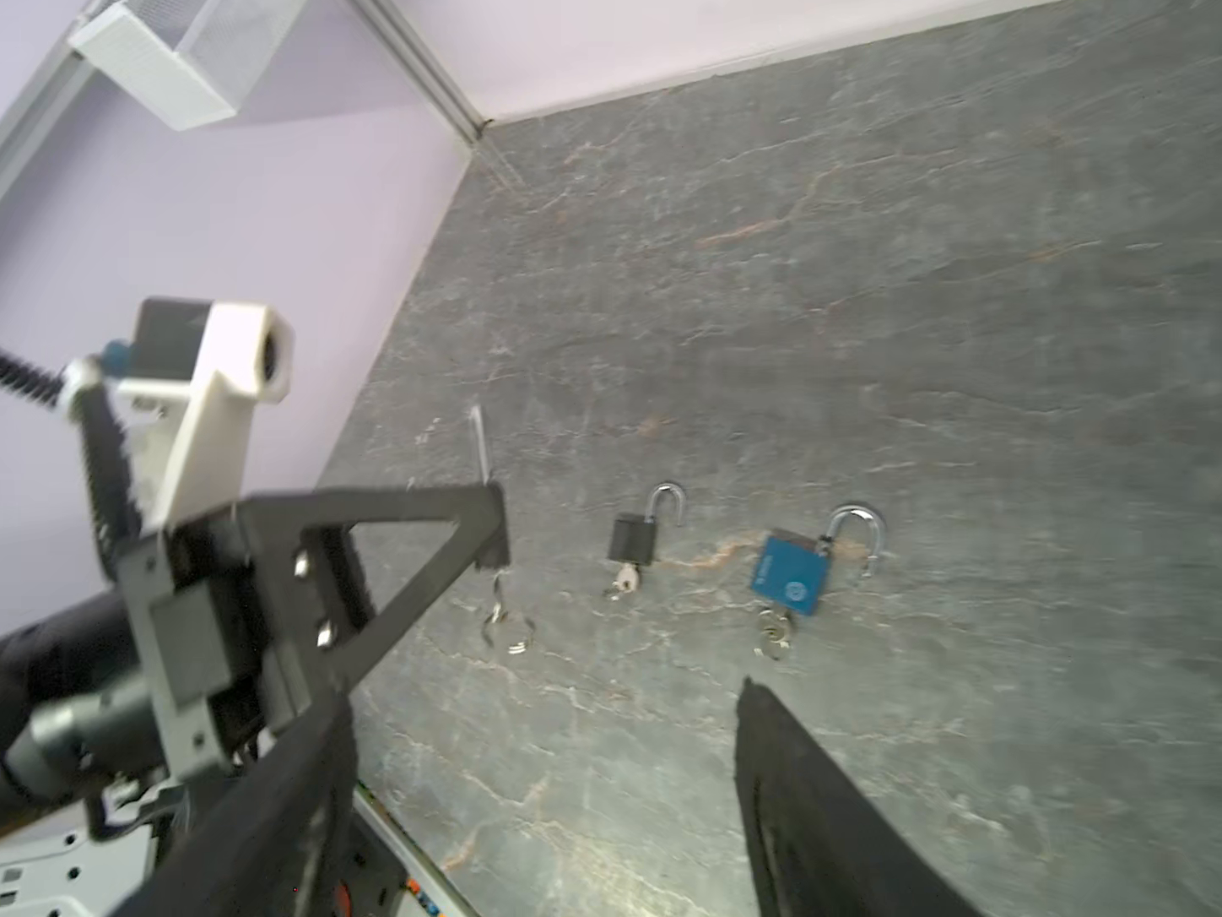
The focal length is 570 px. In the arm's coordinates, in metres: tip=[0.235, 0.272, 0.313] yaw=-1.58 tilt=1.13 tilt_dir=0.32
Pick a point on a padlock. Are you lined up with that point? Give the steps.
Padlock: at (790, 572)
Going straight down, the gripper lands at: (853, 756)
Gap right in the picture ~ -0.008 m
Gap up in the picture ~ 0.091 m
Picture right, in the arm's axes = (cos(yaw), sin(yaw)) = (cos(-1.58), sin(-1.58)) = (-0.009, -1.000)
Picture up, in the arm's axes = (-sin(yaw), cos(yaw)) = (1.000, -0.009)
Move = gap right * picture right + gap up * picture up = -0.008 * (-0.009, -1.000) + 0.091 * (1.000, -0.009) = (0.091, 0.007) m
Target = tip + move = (0.235, 0.272) + (0.091, 0.007) = (0.326, 0.279) m
Distance to move = sqrt(0.091**2 + 0.007**2) = 0.091 m
Lined up (within 0.02 m)? 0.091 >= 0.02, so no
